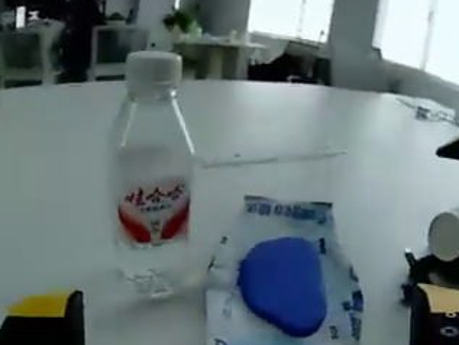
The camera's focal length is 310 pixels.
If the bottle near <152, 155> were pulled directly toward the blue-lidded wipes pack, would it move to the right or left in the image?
right
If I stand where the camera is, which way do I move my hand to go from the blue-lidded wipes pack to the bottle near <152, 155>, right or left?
left
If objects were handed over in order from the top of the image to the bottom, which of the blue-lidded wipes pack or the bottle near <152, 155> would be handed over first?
the bottle
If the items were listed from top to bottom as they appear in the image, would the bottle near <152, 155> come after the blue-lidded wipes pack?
no
